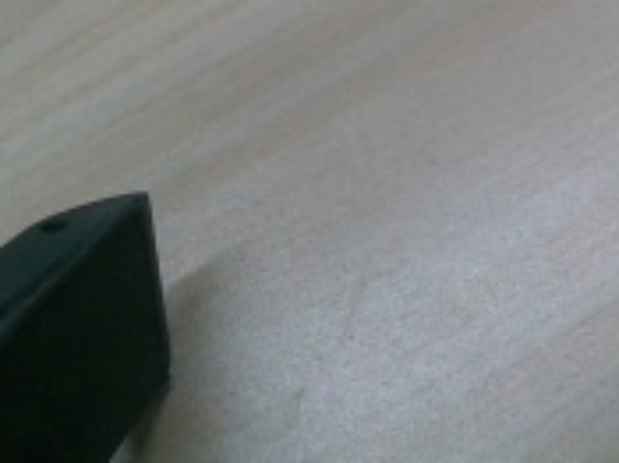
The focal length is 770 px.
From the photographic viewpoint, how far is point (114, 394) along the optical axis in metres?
0.082

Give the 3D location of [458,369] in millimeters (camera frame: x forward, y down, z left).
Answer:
(100, 18, -19)

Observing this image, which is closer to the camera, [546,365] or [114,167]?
[546,365]

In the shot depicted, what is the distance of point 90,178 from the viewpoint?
0.394 ft

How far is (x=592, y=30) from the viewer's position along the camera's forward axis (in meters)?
0.115

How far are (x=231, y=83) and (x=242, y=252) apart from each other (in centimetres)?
2.8

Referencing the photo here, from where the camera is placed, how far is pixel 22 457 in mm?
69

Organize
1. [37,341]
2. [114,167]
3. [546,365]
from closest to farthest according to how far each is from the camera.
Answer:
[37,341]
[546,365]
[114,167]

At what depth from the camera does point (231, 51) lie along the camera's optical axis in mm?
125

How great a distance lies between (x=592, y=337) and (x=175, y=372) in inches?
2.17

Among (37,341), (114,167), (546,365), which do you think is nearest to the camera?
(37,341)

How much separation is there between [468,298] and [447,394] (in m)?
0.013

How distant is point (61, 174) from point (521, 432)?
75 mm

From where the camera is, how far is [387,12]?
12.2 cm

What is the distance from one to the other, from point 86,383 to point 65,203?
0.157ft

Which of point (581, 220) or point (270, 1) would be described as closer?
point (581, 220)

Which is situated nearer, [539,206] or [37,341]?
[37,341]

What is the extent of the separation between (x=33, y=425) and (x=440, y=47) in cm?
7.8

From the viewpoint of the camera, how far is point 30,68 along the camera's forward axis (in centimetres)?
12.9

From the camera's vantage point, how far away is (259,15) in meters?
0.126

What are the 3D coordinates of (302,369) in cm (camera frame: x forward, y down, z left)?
(10.4, 1.8, 0.0)

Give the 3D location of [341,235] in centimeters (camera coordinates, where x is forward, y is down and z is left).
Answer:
(11.0, 0.0, -0.5)

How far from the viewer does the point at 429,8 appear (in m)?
0.121
